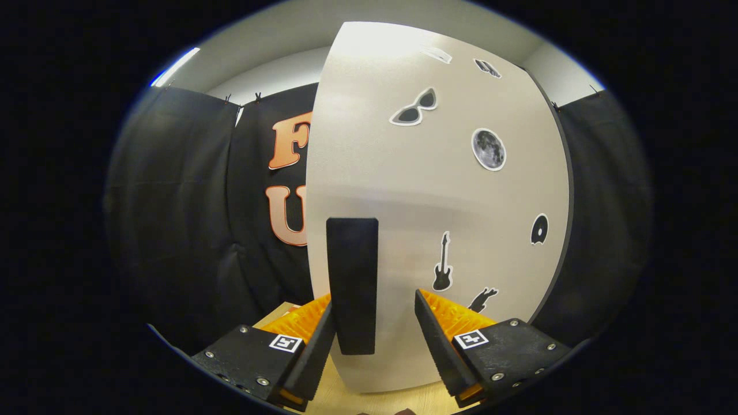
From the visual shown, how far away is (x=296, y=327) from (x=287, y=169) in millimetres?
770

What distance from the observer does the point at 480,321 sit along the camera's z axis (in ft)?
0.269

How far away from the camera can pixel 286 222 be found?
29.19 inches

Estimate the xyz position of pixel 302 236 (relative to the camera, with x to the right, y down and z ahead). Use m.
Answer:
(-0.289, 0.100, 0.726)

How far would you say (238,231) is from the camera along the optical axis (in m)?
0.761

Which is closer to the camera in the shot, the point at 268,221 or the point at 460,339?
the point at 460,339

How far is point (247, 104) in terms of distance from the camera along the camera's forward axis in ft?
2.535

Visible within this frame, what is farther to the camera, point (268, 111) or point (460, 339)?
point (268, 111)

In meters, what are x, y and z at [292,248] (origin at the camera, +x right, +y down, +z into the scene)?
(-0.351, 0.166, 0.752)

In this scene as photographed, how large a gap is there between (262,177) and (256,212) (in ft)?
0.641

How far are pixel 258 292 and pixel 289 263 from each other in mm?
329

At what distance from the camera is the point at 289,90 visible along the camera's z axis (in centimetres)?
73.9

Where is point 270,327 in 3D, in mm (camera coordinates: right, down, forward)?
(-62, 76, 80)

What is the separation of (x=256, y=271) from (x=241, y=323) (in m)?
0.377

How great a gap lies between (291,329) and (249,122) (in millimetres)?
1155

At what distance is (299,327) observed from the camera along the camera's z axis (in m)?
0.088

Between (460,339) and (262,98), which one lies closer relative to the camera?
(460,339)

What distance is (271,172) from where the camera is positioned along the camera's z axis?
74.2cm

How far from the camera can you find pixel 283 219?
0.745 metres

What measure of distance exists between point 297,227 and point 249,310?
64.0 cm

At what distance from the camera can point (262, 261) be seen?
31.31 inches
